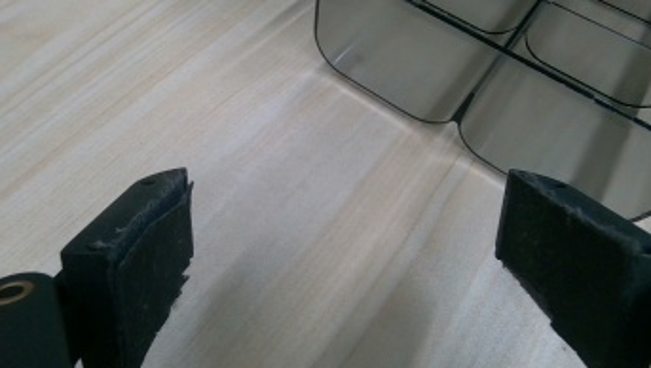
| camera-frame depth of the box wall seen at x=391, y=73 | 14.4cm. |
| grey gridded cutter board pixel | Not in the image. |
